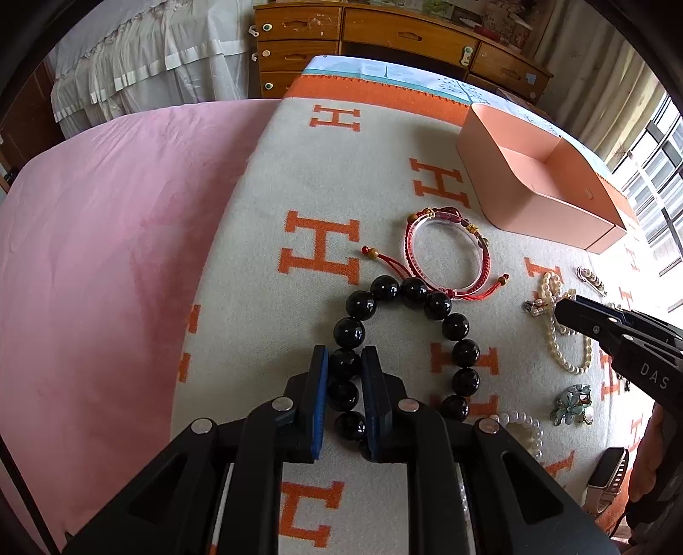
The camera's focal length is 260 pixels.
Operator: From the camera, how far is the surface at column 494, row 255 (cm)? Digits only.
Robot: 16
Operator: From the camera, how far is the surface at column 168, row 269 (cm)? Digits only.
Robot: 28
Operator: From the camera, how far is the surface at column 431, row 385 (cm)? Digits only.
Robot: 13
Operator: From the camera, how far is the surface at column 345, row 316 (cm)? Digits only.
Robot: 14
